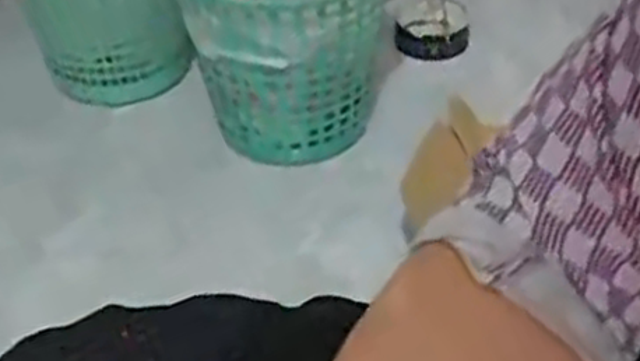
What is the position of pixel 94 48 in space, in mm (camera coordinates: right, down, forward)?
(-260, -152, 1116)

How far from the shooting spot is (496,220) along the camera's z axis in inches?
12.55

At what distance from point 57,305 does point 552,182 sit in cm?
83.5

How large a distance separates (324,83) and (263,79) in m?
0.064

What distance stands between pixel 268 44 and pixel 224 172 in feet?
0.554

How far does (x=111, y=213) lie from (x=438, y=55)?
47.4 cm

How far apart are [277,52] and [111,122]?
0.960 ft

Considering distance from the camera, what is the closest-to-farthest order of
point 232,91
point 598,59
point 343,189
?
point 598,59 → point 232,91 → point 343,189

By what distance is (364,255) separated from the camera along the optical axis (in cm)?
106.0

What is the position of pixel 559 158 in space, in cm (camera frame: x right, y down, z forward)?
(7.7, -0.7, 30.8)

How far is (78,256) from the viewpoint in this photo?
1.058 metres

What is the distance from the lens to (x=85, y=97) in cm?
117.8

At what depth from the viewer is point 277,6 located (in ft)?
3.155

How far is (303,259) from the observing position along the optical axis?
105.3 cm

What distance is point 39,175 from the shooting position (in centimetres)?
109.8

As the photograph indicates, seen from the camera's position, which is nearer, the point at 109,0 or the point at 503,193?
the point at 503,193

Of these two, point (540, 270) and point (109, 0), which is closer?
point (540, 270)

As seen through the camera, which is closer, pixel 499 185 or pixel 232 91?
pixel 499 185

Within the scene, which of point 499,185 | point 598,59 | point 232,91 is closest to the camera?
point 598,59

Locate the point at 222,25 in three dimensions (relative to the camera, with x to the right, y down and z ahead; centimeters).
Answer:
(-9.7, -15.5, 96.6)

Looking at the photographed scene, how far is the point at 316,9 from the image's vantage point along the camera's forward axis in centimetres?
91.9

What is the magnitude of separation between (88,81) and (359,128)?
1.080 feet

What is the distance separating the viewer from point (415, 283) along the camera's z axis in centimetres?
31.5
